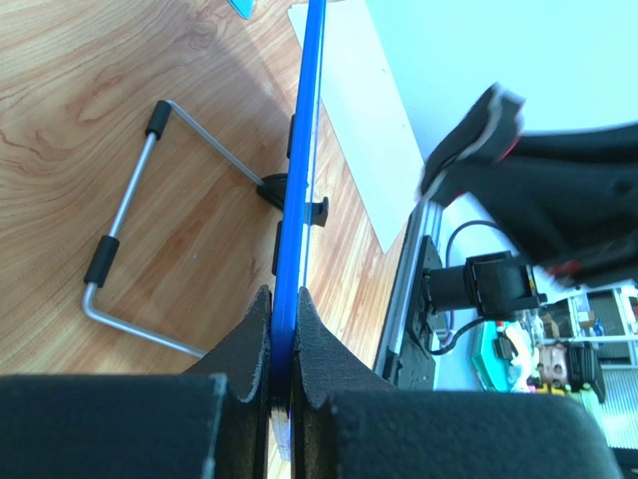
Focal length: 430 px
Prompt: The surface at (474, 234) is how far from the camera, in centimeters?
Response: 93 centimeters

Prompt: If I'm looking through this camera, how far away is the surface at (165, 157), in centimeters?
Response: 28 centimeters

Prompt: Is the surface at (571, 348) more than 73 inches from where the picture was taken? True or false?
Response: true

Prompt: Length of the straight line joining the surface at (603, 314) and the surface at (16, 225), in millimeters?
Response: 4537 millimeters

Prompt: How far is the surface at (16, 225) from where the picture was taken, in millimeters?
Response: 189 millimeters

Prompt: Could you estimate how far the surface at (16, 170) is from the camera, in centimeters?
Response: 19 centimeters

